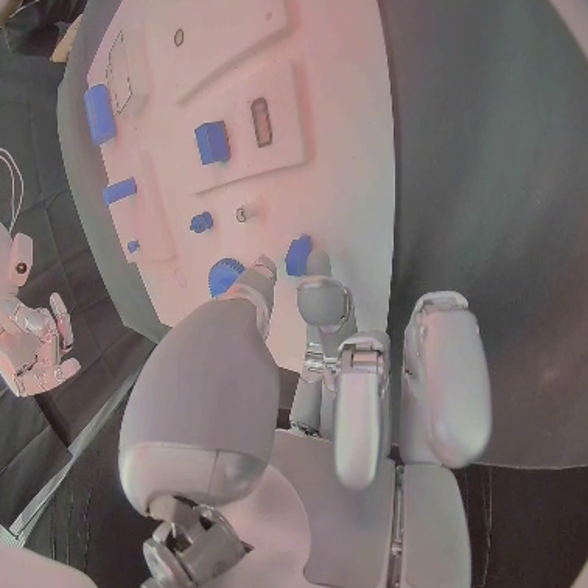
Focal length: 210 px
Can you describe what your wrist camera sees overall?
Your grey robotic fingers reach toward a pale, pinkish work surface holding several blue parts, including a toothed gear and blocks, along with flat pale boards. Another robotic hand is visible at the left, and dark fabric surrounds the work area.
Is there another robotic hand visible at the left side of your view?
Yes, at the left edge.
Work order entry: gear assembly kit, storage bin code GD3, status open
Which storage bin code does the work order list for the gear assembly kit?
GD3
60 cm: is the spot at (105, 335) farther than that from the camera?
Yes
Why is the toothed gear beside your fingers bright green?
It isn't green; the gear is blue.
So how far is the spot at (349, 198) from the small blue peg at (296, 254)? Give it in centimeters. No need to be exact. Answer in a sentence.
Measured in 3D, the distance from the spot at (349, 198) to the small blue peg at (296, 254) is 4 cm.
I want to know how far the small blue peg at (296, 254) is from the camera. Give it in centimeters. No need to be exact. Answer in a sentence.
From the lens, the small blue peg at (296, 254) is about 13 cm away.
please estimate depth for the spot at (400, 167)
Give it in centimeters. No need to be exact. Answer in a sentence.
In this image, the depth of the spot at (400, 167) is roughly 11 cm.
